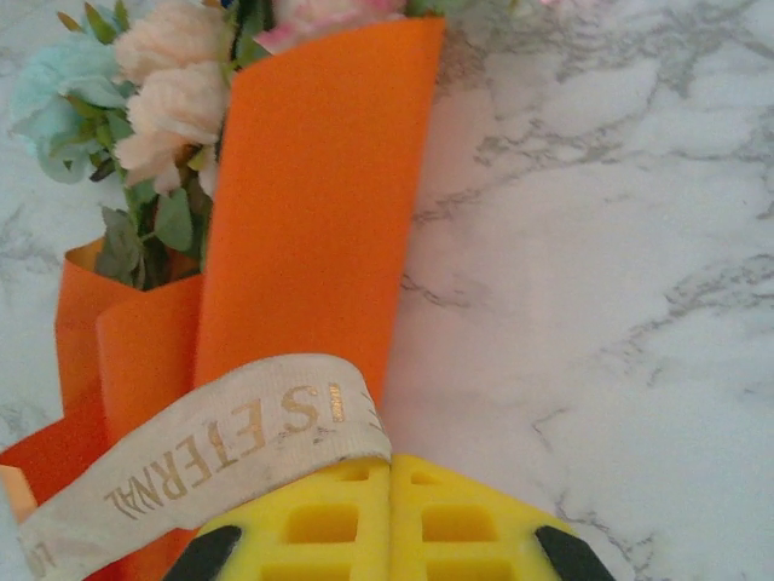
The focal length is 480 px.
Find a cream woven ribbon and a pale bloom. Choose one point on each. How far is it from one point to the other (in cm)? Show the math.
Cream woven ribbon: at (286, 416), depth ≈ 8.2 cm
Pale bloom: at (178, 109), depth ≈ 18.8 cm
Gap in the image plane ≈ 11.5 cm
Depth gap = 18.8 - 8.2 = 10.6 cm
Straight-line distance = √(gap in the image plane² + depth gap²) = √(11.5² + 10.6²) = 15.6 cm
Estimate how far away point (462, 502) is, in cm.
7.1
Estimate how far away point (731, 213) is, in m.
0.148
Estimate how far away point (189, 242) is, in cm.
21.9
